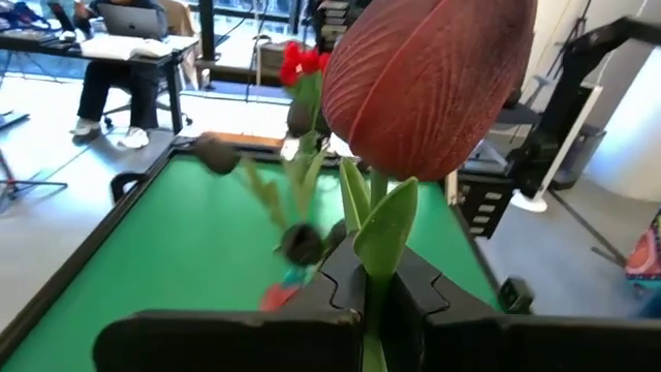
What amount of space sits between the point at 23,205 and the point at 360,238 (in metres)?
2.387

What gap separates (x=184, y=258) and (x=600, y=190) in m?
3.651

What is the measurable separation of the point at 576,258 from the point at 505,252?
19.42 inches

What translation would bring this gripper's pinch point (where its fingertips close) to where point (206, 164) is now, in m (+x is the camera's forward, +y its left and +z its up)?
(0.215, 0.134, 0.043)

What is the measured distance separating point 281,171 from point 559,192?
293.2 centimetres

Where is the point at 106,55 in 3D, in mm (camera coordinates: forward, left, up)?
(1730, 1186, 701)

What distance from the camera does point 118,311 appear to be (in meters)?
0.482

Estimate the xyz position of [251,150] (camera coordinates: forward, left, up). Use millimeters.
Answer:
(925, 227, 108)

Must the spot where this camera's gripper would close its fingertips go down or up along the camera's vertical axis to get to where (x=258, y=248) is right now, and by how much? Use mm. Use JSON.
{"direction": "down", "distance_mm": 92}

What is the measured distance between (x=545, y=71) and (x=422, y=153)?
12.776ft

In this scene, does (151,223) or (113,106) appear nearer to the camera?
(151,223)

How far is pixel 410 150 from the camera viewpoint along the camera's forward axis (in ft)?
0.280

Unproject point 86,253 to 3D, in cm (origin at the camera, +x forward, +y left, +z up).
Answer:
(54.8, 41.0, -10.6)

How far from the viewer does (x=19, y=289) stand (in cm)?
137.5

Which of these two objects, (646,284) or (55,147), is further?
(55,147)

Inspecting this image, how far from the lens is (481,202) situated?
985mm

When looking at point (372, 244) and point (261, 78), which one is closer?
point (372, 244)

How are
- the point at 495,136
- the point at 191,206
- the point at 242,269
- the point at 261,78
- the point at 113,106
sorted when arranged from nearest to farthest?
1. the point at 242,269
2. the point at 191,206
3. the point at 261,78
4. the point at 113,106
5. the point at 495,136

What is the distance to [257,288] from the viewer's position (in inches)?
21.78

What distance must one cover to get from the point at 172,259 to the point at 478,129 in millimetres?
602

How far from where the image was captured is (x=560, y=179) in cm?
293.4

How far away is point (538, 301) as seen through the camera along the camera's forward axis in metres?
1.816

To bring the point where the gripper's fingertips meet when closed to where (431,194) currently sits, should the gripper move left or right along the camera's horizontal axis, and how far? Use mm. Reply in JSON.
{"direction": "right", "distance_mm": 248}

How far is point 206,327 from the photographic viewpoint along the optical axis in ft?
0.119

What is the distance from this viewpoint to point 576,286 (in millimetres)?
1950

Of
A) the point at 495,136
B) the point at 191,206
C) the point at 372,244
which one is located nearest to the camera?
the point at 372,244

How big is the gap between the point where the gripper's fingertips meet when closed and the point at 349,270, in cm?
3.3
